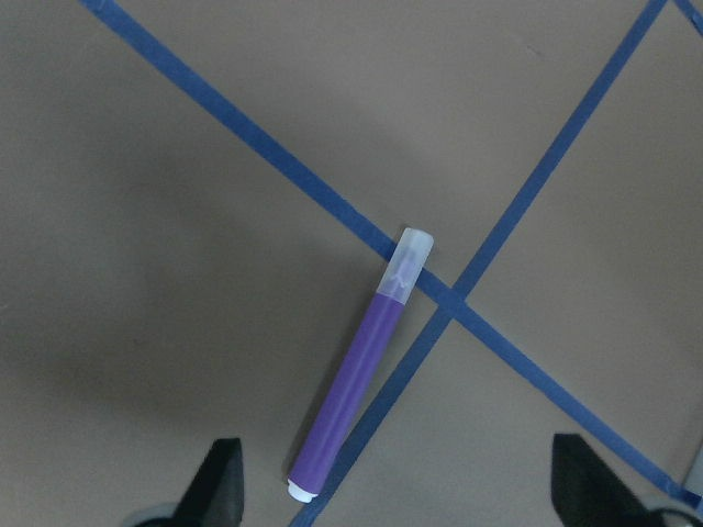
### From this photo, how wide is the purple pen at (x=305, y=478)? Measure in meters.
0.014 meters

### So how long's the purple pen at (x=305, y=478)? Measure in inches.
5.3 inches

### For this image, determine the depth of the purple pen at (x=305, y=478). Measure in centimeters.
22.8 centimeters

